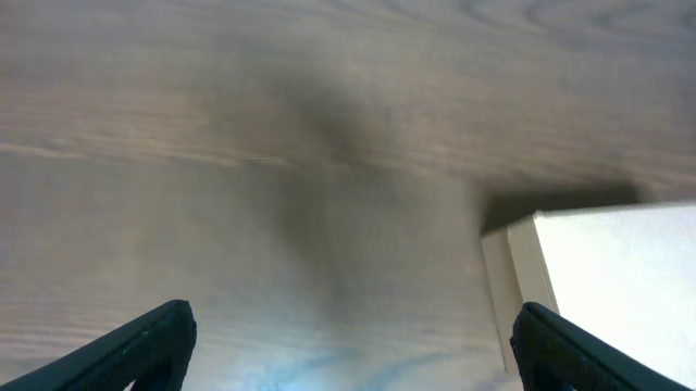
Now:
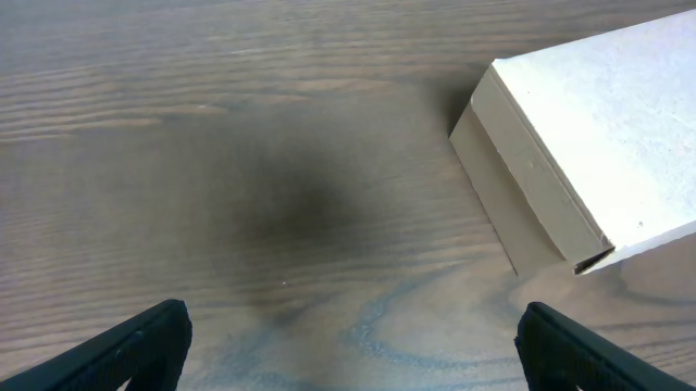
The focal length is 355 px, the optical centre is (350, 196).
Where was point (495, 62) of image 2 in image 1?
[537, 219]
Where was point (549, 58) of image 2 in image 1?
[581, 225]
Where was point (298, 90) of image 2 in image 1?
[363, 162]
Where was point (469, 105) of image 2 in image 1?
[505, 234]
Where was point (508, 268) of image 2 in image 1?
[500, 365]
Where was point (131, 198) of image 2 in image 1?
[208, 229]
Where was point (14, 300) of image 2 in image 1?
[108, 295]
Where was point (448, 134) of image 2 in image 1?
[480, 235]
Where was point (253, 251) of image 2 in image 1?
[300, 300]
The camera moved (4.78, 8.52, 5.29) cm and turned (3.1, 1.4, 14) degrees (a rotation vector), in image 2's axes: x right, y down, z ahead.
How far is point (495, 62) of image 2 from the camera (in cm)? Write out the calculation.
Match in image 1: (537, 219)
Lens distortion: small
Without the rotation = (537, 219) rotated by (-3.1, -1.4, -14) degrees = (529, 193)
Disparity in y = 193 - 62 = 131 px
Pixels from centre = 193 - 196 = -3 px
Depth = (focal length * move down - pixels from centre * move ahead) / disparity = (355 * 8.52 - (-3) * 5.29) / 131 = (3024.6 - (-15.87)) / 131 = 3040.47 / 131 = 23.2 cm
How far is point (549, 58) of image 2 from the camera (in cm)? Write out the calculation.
Match in image 1: (581, 225)
Lens distortion: small
Without the rotation = (581, 225) rotated by (-3.1, -1.4, -14) degrees = (572, 189)
Disparity in y = 189 - 58 = 131 px
Pixels from centre = 189 - 196 = -7 px
Depth = (focal length * move down - pixels from centre * move ahead) / disparity = (355 * 8.52 - (-7) * 5.29) / 131 = (3024.6 - (-37.03)) / 131 = 3061.63 / 131 = 23.4 cm
